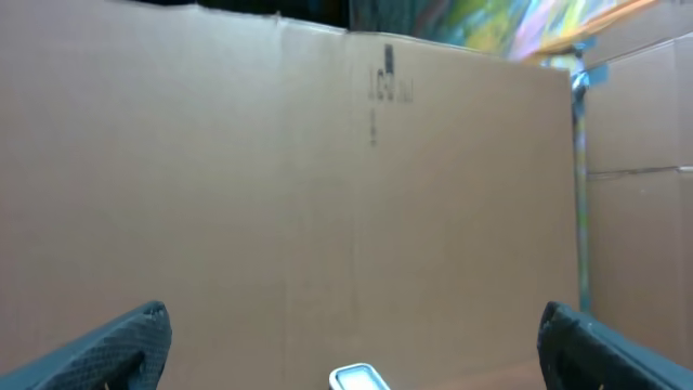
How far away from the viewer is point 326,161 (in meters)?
0.706

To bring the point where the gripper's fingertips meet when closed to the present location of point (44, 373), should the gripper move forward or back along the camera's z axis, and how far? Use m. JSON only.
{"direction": "back", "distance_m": 0.035}

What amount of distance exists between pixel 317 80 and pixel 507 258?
61.8 cm

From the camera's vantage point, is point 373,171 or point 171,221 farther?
point 373,171

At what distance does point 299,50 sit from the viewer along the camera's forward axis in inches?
27.41

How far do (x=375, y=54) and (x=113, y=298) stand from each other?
0.671 m

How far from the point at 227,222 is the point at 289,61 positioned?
0.332m

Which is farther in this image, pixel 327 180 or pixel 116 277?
pixel 327 180

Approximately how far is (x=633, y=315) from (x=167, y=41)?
48.93 inches

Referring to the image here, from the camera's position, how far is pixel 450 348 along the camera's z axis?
791mm

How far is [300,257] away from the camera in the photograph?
676 millimetres

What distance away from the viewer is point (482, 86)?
86.6cm

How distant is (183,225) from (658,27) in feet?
3.846

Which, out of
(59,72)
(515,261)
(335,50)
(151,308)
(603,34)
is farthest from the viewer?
(603,34)

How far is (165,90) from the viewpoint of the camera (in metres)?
0.603

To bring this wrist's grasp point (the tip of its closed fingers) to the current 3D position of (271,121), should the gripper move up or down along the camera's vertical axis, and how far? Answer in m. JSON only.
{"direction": "up", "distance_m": 0.175}

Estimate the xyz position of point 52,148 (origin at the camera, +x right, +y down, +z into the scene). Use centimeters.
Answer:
(-45.9, -7.3, 54.0)

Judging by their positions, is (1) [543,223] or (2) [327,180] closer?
(2) [327,180]

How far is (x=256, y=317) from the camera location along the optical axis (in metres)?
0.639

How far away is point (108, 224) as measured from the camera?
0.563 metres

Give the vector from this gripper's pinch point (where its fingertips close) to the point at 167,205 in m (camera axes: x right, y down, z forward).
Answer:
(-0.306, -0.018, 0.500)

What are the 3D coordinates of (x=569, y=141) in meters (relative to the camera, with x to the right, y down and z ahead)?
(0.617, -0.153, 0.974)

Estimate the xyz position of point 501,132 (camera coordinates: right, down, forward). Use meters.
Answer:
(0.388, -0.159, 0.883)

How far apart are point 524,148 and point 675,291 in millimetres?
483

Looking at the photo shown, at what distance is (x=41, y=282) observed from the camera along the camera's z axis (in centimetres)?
52.7

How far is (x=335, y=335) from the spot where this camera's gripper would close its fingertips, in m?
0.644

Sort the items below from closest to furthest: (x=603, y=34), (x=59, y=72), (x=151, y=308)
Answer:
(x=151, y=308), (x=59, y=72), (x=603, y=34)
